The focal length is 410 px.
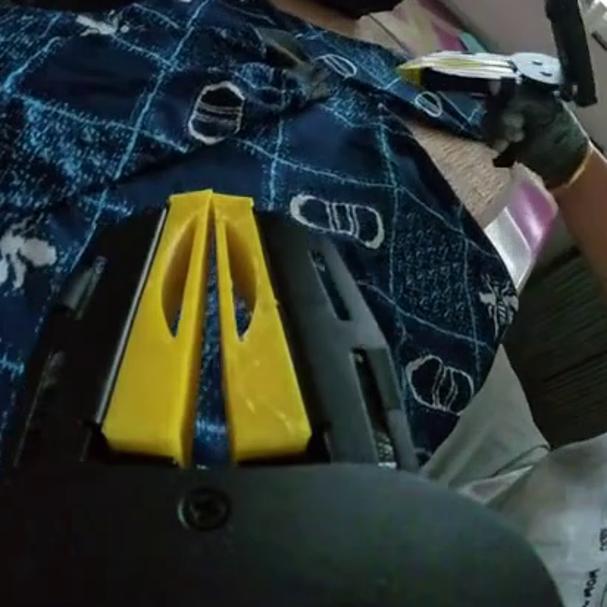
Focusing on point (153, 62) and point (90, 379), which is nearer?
point (90, 379)

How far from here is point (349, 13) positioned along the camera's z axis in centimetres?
71.0

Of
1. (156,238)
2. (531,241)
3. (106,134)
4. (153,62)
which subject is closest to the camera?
(156,238)

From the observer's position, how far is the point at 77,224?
26.6 centimetres

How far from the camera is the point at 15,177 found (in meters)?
0.24

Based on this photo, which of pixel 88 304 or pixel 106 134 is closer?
pixel 88 304

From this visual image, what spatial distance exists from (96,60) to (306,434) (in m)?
0.41

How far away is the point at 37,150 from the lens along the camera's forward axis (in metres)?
0.26

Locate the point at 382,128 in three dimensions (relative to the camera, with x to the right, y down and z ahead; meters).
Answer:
(0.113, -0.225, 0.515)

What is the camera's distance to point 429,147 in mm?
605

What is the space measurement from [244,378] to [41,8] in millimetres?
476

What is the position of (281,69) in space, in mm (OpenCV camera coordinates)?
(-19, -280, 447)

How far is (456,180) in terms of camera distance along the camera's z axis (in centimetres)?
60.6

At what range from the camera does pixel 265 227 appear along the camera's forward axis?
105mm

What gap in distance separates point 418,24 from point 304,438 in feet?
3.99

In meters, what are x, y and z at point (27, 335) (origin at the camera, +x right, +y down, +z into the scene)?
(-0.168, 0.029, 0.222)

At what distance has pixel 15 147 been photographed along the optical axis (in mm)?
249

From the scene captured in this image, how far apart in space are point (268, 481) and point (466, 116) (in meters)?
0.81

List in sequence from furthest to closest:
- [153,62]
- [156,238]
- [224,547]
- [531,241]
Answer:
[531,241] → [153,62] → [156,238] → [224,547]

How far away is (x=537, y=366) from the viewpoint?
1.72 m

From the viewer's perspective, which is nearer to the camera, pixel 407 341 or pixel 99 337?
pixel 99 337

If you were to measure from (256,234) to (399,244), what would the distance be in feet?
1.14

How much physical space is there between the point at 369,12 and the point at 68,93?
2.275ft
